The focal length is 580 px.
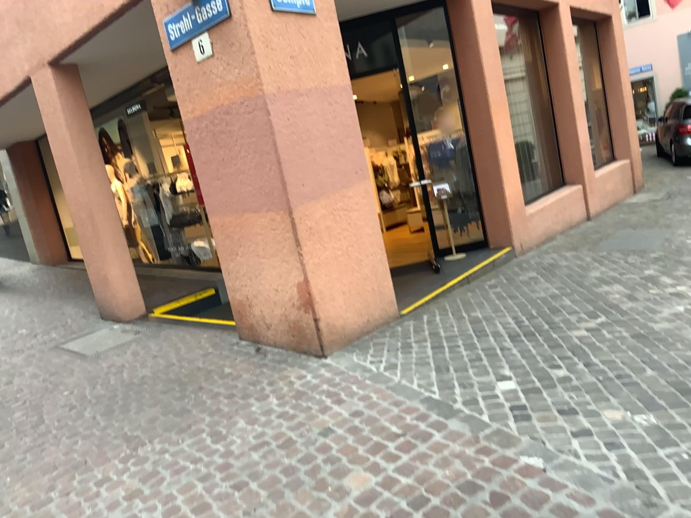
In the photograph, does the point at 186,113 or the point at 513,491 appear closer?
the point at 513,491

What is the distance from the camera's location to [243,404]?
11.5 feet

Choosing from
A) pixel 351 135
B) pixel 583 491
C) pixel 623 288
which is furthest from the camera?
pixel 623 288

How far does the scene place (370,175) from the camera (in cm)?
465

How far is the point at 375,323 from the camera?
4.50 meters

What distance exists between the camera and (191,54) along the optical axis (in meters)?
4.12

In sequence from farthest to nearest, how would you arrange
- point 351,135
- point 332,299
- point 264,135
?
1. point 351,135
2. point 332,299
3. point 264,135

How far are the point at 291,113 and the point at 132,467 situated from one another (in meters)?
2.40

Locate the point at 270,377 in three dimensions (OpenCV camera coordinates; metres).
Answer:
(-0.46, 0.79, 3.85)

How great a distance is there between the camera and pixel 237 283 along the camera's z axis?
14.8ft

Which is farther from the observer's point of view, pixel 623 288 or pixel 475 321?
pixel 623 288

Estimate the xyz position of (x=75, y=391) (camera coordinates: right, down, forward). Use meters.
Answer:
(-1.93, 0.97, 4.25)

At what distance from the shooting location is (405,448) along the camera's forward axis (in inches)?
105

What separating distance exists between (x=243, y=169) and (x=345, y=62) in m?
1.26

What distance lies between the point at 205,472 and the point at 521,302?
116 inches

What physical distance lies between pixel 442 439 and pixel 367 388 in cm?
80

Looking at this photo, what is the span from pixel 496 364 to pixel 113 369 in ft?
9.63

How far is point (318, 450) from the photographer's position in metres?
2.81

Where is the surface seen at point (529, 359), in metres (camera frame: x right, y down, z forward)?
(1.14, 0.60, 3.47)

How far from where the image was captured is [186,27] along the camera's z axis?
407 cm

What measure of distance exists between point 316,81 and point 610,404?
111 inches

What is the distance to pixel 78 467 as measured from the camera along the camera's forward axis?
313 centimetres

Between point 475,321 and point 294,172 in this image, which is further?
point 475,321
